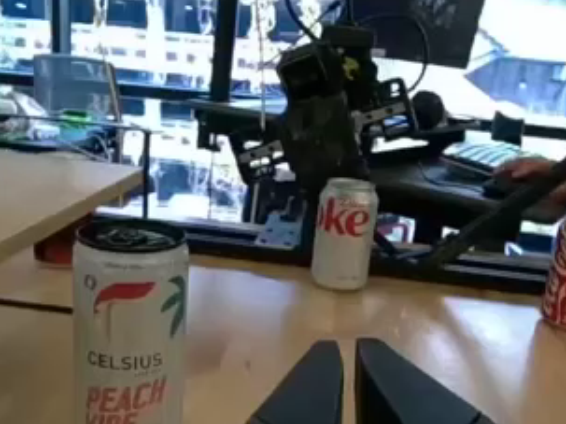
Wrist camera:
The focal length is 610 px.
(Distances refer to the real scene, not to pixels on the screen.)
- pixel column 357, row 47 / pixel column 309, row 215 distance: 21.1 cm
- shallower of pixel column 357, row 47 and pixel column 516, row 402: pixel column 516, row 402
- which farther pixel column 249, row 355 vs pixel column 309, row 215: pixel column 309, row 215
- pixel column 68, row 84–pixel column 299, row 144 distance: 278.3 cm
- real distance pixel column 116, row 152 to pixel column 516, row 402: 213.6 cm
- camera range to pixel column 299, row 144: 60.9 cm
